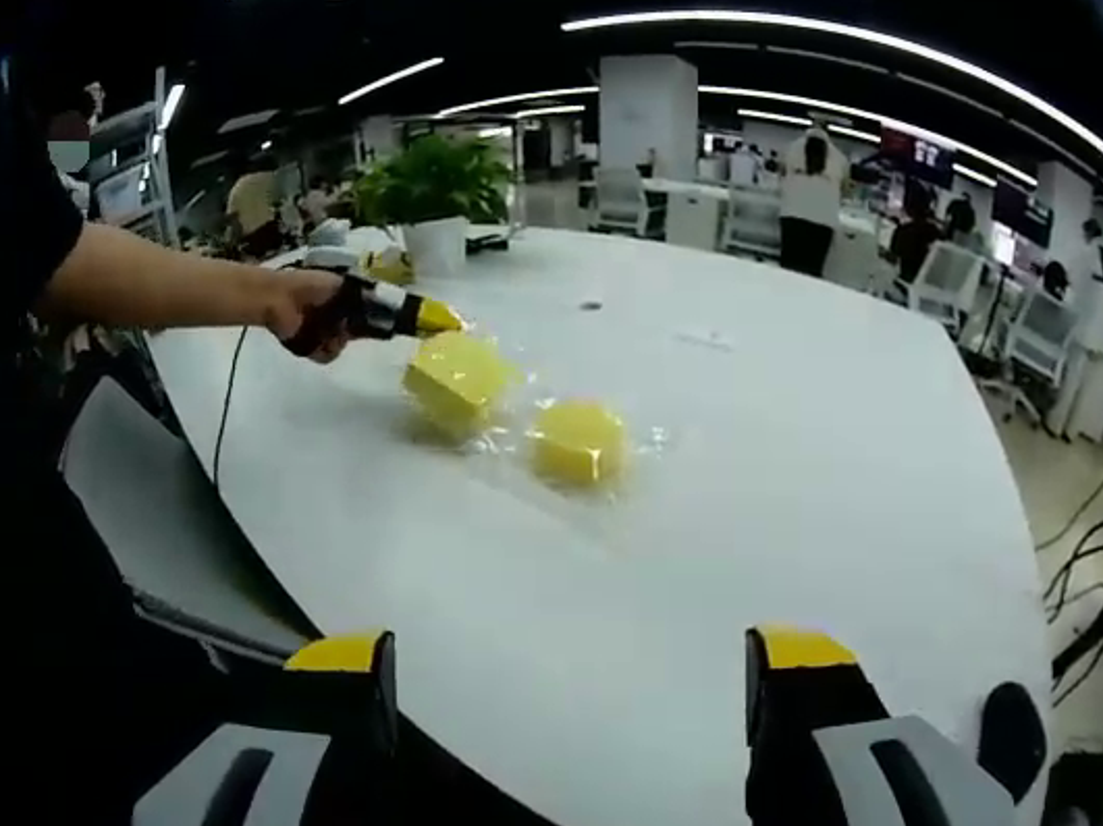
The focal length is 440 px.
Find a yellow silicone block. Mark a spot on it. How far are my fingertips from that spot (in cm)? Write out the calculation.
Where the fingertips would meet: pixel (605, 622), depth ≈ 12.8 cm
Yellow silicone block: pixel (580, 438), depth ≈ 35.6 cm
Forward = object depth - fingertip depth = 35.6 - 12.8 = 22.8 cm
Right of the fingertips ≈ -0.2 cm
Down from the fingertips ≈ -5.9 cm
Distance = √(forward² + right² + down²) = √(22.8² + (-0.2)² + (-5.9)²) = 23.6 cm
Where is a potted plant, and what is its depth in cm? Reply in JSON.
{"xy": [437, 185], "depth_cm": 76.4}
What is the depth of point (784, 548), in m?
0.30
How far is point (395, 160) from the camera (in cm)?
73.9
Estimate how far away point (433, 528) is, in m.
0.33
